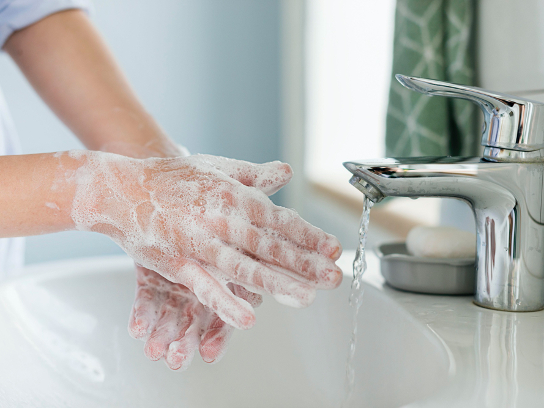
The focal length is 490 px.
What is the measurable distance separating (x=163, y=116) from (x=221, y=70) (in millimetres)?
295

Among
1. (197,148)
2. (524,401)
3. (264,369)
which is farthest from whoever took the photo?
(197,148)

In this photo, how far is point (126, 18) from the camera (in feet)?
5.85

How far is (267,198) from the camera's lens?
13.9 inches

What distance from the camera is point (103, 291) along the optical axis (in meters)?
0.58

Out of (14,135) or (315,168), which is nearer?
(14,135)

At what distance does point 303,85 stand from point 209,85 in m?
0.38

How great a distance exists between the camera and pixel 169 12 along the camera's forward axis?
6.00 ft

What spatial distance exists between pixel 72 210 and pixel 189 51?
164 centimetres

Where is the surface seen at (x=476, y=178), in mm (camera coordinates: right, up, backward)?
(165, 21, -394)

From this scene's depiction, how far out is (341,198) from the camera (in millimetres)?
1359

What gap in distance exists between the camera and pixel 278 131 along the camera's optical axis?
2.04 metres

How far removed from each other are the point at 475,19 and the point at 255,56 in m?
1.39

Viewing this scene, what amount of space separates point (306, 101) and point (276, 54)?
336 millimetres

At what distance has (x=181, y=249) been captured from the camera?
13.8 inches

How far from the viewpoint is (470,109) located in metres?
0.65

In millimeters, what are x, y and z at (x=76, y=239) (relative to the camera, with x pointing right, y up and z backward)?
(-711, -129, -1757)

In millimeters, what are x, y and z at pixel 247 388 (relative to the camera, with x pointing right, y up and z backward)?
(-26, -196, -515)

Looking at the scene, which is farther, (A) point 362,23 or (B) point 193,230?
(A) point 362,23

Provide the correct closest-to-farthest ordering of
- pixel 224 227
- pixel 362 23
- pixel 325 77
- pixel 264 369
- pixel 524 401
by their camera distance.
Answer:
pixel 524 401 < pixel 224 227 < pixel 264 369 < pixel 362 23 < pixel 325 77

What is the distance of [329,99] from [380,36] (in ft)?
1.23

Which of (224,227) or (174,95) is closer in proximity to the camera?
(224,227)

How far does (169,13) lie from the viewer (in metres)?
1.83
